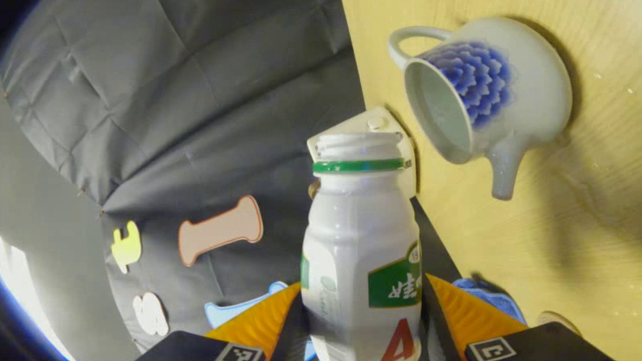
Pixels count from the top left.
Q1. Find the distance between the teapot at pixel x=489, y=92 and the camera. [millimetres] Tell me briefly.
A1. Somewhere near 86 millimeters.

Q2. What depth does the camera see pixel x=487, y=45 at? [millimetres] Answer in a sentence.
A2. The depth is 86 millimeters.

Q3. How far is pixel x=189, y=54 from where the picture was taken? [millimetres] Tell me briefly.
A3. Somewhere near 575 millimeters.

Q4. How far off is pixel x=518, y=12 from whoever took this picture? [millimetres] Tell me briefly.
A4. Around 85 millimeters.

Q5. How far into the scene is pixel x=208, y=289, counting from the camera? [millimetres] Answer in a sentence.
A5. It's 618 millimeters away.

